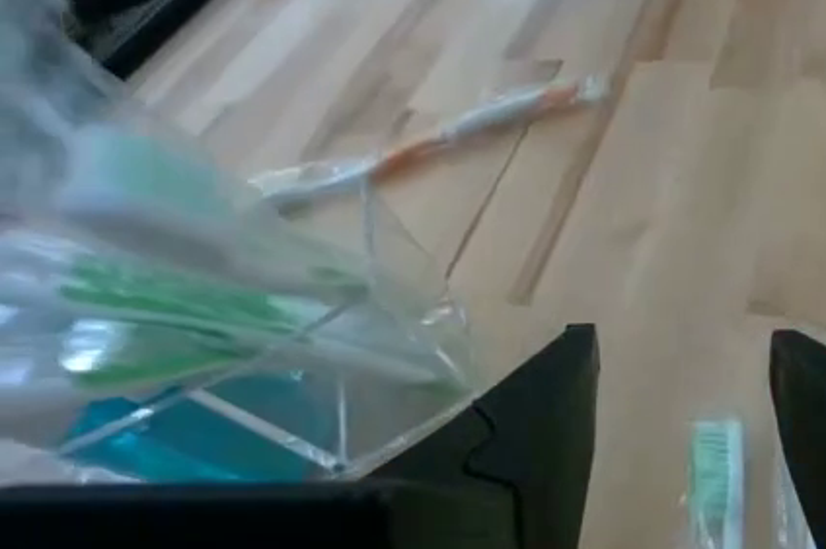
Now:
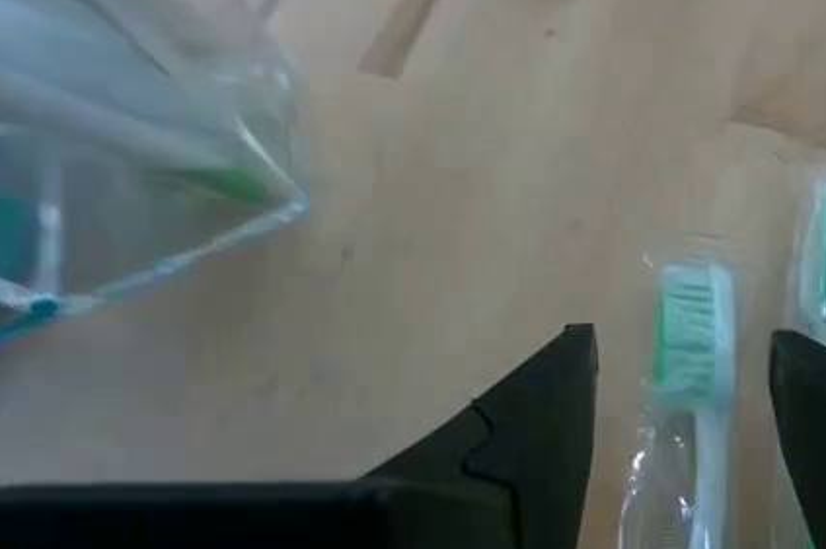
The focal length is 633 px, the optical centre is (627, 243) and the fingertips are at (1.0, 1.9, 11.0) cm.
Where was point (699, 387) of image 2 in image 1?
[721, 502]
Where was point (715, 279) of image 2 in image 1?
[730, 428]
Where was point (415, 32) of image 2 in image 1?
[540, 273]
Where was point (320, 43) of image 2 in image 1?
[482, 289]
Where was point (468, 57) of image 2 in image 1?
[574, 286]
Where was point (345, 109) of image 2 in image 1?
[499, 330]
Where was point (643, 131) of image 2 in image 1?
[687, 326]
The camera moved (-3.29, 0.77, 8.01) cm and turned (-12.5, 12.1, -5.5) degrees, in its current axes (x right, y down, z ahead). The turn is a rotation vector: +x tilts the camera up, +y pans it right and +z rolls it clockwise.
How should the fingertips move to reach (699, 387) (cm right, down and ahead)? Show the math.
Same point in image 1: (721, 502)
Lens distortion: small
Corrected for the turn = (721, 502) rotated by (12.5, -12.1, 5.5) degrees = (567, 352)
Parallax in x = 567 - 699 = -132 px
Pixels from centre = 567 - 627 = -60 px
Depth = (focal length * move right - pixels from centre * move ahead) / parallax = (633 * (-3.29) - (-60) * 8.01) / (-132) = (-2082.57 - (-480.6)) / (-132) = -1601.97 / (-132) = 12.1 cm
Right of the camera = (x - centre x) * depth / focal length = (699 - 627) * 12.1 / 633 = 1.4 cm
Down from the camera = (y - centre y) * depth / focal length = (387 - 243) * 12.1 / 633 = 2.8 cm
Offset = (right, down, depth) - fingertips = (1.4, 2.8, 12.1) - (1.0, 1.9, 11.0) = (0.4, 0.9, 1.1) cm
Between the fingers? maybe
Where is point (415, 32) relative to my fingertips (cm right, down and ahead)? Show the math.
Same point in image 1: (540, 273)
Lens distortion: small
Corrected for the turn = (540, 273) rotated by (12.5, -12.1, 5.5) degrees = (399, 115)
Parallax in y = 115 - 32 = 83 px
Pixels from centre = 115 - 243 = -128 px
Depth = (focal length * move down - pixels from centre * move ahead) / parallax = (633 * 0.77 - (-128) * 8.01) / 83 = (487.41 - (-1025.28)) / 83 = 1512.69 / 83 = 18.2 cm
Right of the camera = (x - centre x) * depth / focal length = (415 - 627) * 18.2 / 633 = -6.1 cm
Down from the camera = (y - centre y) * depth / focal length = (32 - 243) * 18.2 / 633 = -6.1 cm
Offset = (right, down, depth) - fingertips = (-6.1, -6.1, 18.2) - (1.0, 1.9, 11.0) = (-7.1, -8.0, 7.2) cm
Between the fingers? no
